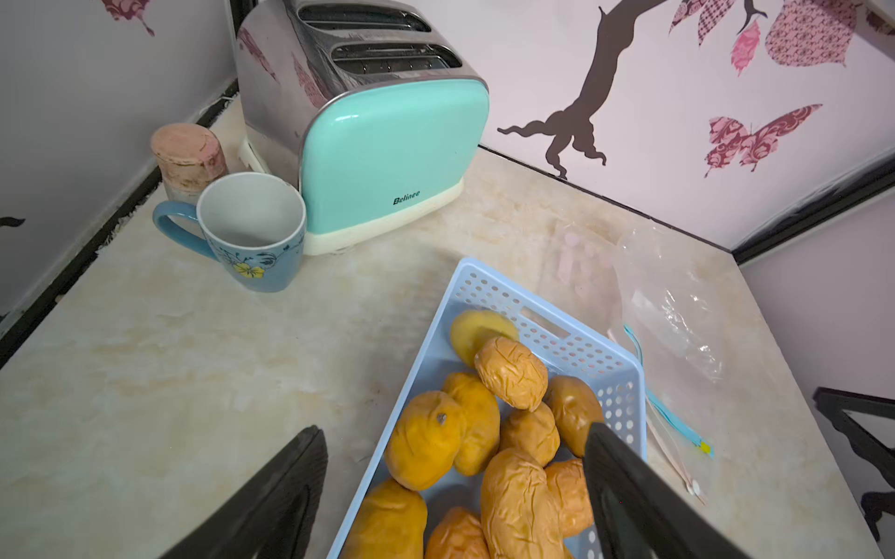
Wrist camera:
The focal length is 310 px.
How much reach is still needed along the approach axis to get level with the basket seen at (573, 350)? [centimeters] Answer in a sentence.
The along-axis distance from the fingertips to the basket seen at (573, 350) works out to 24.7 cm.
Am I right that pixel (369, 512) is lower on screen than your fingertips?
Yes.
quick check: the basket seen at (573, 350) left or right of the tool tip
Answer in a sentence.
Relative to the end effector, the basket seen at (573, 350) falls on the right.
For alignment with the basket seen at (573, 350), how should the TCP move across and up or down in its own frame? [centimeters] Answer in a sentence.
Aligning the claw with the basket seen at (573, 350) in the gripper's frame takes 15.5 cm to the right and 17.8 cm down.
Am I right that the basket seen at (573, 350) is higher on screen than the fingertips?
Yes.
